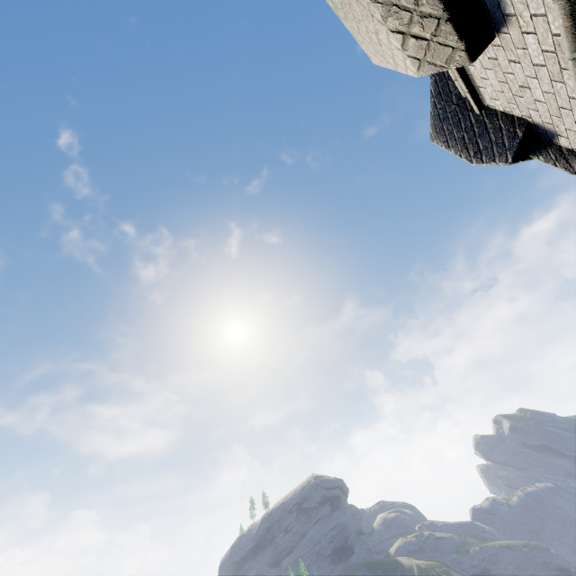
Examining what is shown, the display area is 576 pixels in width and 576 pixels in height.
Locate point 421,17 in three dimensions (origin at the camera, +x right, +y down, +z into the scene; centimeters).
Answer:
(129, -262, 279)

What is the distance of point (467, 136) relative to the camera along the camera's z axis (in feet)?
15.0

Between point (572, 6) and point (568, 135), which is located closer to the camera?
point (572, 6)

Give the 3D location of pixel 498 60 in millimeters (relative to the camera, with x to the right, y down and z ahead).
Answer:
(2290, -2477, 3139)

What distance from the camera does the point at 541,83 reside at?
9.62 feet

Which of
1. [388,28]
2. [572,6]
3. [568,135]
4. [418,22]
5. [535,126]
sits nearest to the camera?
[572,6]

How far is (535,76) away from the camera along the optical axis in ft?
9.57

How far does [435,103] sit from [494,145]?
5.00ft

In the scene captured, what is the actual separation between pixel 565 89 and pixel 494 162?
1.52 metres

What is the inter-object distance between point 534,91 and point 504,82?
0.40 metres

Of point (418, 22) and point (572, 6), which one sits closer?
point (572, 6)

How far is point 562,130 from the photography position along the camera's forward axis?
10.8 feet

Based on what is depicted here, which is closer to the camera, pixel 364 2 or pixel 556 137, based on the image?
pixel 364 2

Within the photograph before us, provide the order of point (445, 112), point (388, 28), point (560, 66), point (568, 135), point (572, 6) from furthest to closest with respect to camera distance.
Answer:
point (445, 112), point (568, 135), point (388, 28), point (560, 66), point (572, 6)

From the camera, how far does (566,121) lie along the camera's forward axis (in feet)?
10.3

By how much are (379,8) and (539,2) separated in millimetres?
1383

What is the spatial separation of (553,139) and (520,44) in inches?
57.7

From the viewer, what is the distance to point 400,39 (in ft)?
10.3

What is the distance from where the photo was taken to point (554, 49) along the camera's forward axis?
247 centimetres

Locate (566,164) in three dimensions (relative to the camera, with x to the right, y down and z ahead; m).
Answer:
(3.45, -1.53, 3.56)

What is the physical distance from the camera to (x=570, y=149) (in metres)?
3.49

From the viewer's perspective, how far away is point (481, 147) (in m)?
4.37

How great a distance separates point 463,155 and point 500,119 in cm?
77
